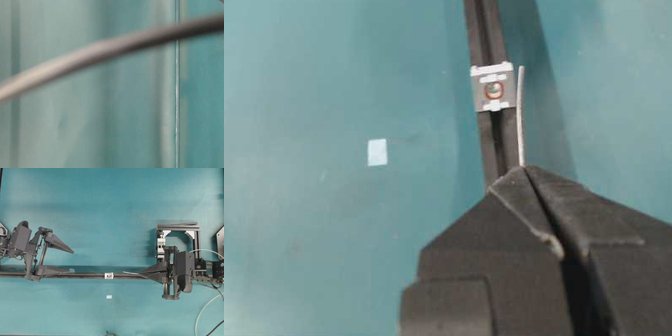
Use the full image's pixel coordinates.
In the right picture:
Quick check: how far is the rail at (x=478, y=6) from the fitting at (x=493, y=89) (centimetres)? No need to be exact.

approximately 8 centimetres

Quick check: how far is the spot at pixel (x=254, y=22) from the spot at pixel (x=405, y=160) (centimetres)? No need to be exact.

approximately 18 centimetres

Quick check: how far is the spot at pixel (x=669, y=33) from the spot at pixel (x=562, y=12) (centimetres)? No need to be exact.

approximately 7 centimetres

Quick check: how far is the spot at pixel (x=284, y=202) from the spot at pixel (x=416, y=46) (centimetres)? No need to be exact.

approximately 13 centimetres

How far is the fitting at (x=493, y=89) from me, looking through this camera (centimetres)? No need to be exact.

approximately 26 centimetres

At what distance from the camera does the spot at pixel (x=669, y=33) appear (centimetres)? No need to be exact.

approximately 33 centimetres

